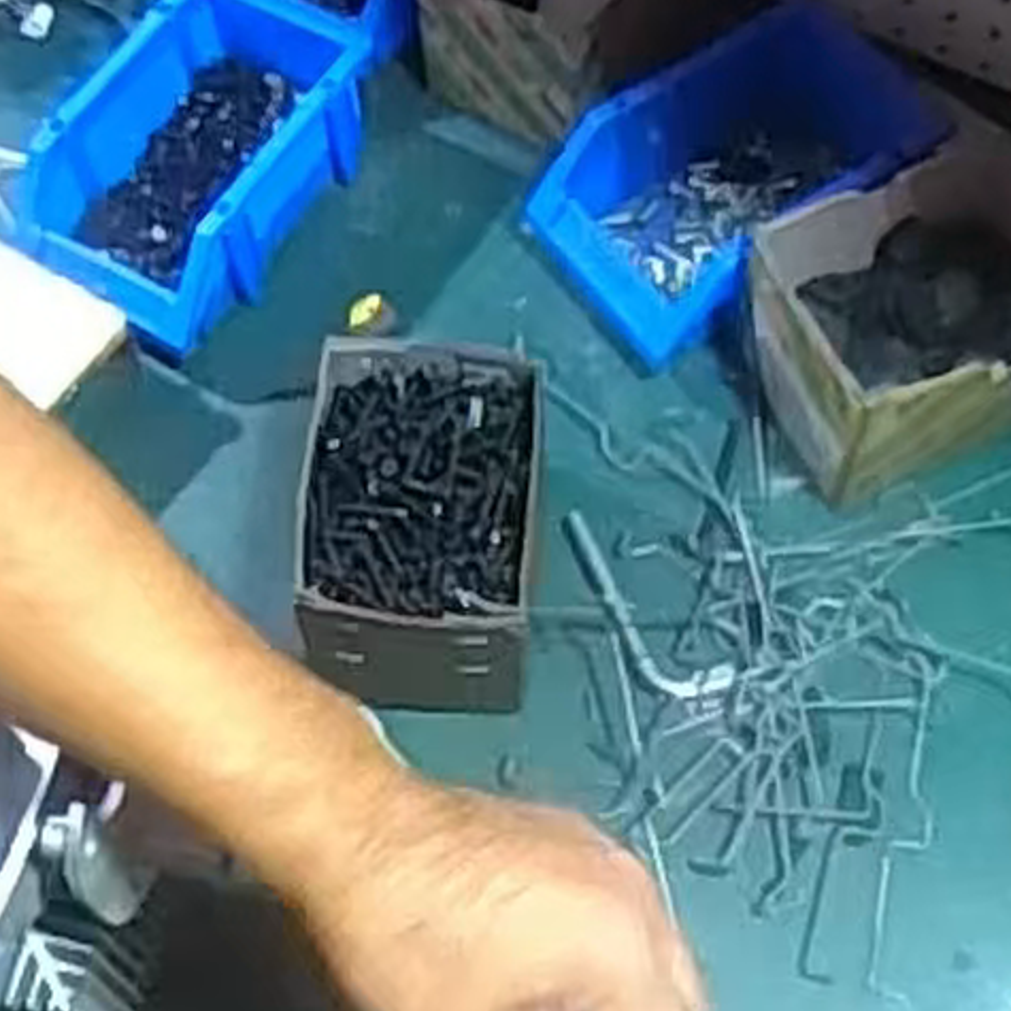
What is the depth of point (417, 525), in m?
0.704
